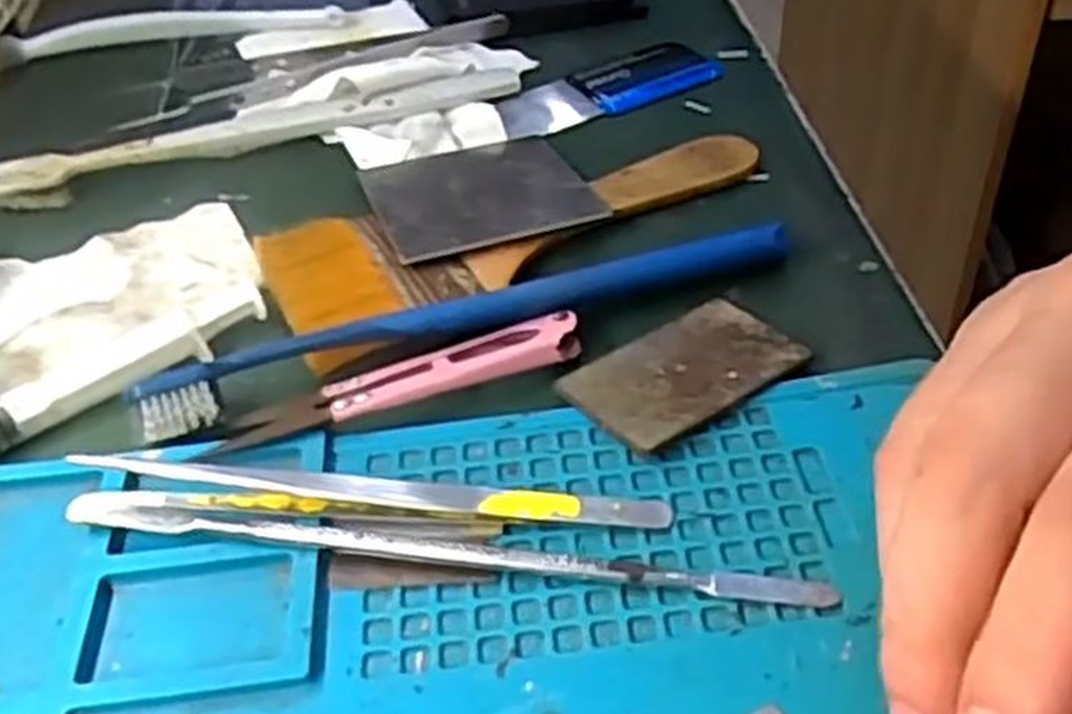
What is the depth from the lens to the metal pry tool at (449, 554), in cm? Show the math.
Edges: (75, 500), (839, 598)
True size across the view ~ 17.3 cm
Apparent size = sqrt((839 - 75)**2 + (598 - 500)**2) = 770 px
Focal length ~ 1070 px
Depth = focal length * true size / apparent size = 1070 * 17.3 / 770 = 24.0 cm
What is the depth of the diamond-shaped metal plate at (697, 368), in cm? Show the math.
Edges: (556, 390), (808, 351)
True size across the view ~ 6.7 cm
Apparent size = sqrt((808 - 556)**2 + (390 - 351)**2) = 255 px
Depth = focal length * true size / apparent size = 1070 * 6.7 / 255 = 28.1 cm
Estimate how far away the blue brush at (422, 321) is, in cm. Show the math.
Edges: (135, 395), (792, 241)
True size across the view ~ 18.3 cm
Apparent size = sqrt((792 - 135)**2 + (395 - 241)**2) = 675 px
Depth = focal length * true size / apparent size = 1070 * 18.3 / 675 = 29.0 cm
